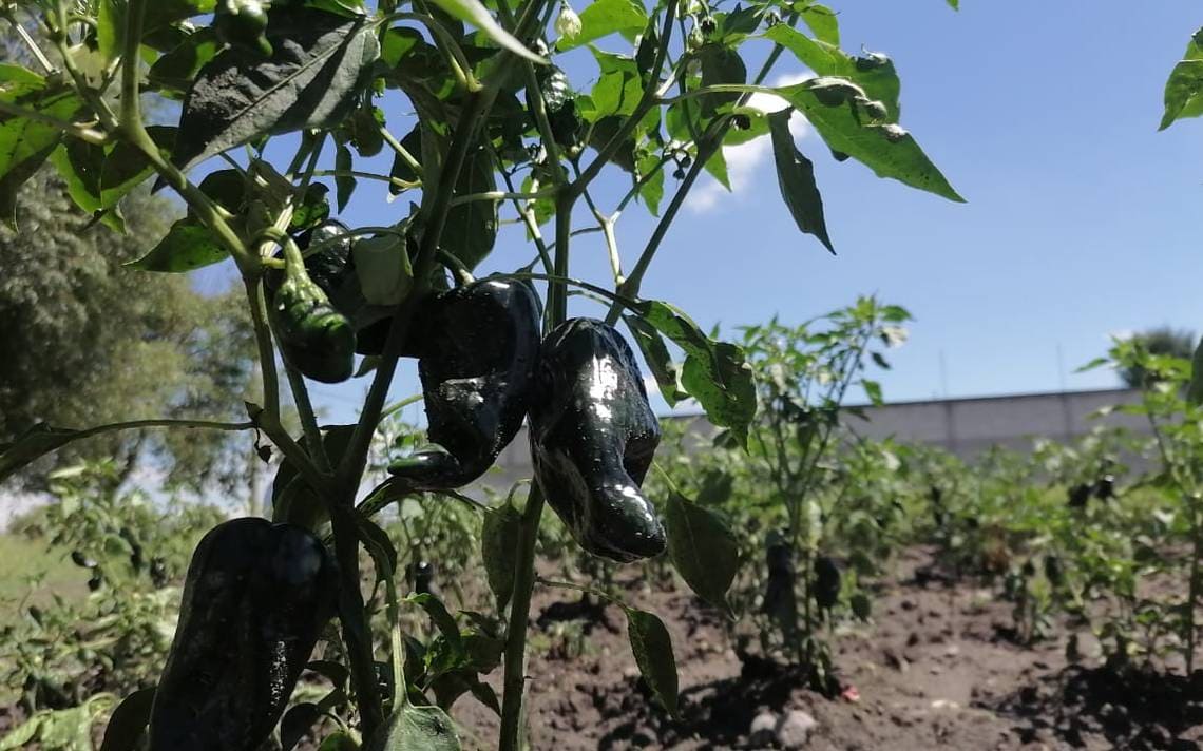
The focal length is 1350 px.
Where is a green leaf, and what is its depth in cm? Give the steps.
Location: (867, 138)
Edge pixels: (781, 88), (963, 200)
Size in pixels = √((963 − 781)² + (200 − 88)²) = 214 px
True size ≈ 10.0 cm
Depth = focal length × true size / size in pixels = 1350 × 10.0 / 214 = 63.1 cm
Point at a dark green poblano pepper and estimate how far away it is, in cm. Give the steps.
Location: (595, 439)
Edge pixels: (574, 319), (617, 559)
Size in pixels = √((617 − 574)² + (559 − 319)²) = 244 px
True size ≈ 10.7 cm
Depth = focal length × true size / size in pixels = 1350 × 10.7 / 244 = 59.2 cm
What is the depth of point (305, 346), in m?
0.509
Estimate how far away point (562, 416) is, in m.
0.594
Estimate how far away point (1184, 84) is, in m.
0.803
